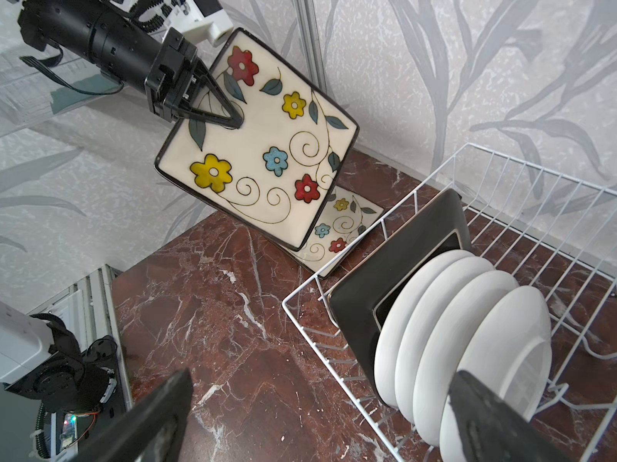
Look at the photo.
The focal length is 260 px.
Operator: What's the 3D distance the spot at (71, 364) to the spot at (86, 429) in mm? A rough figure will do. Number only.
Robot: 127
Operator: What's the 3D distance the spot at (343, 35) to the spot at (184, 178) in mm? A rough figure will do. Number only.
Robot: 537
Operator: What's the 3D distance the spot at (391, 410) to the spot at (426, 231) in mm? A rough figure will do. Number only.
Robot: 246
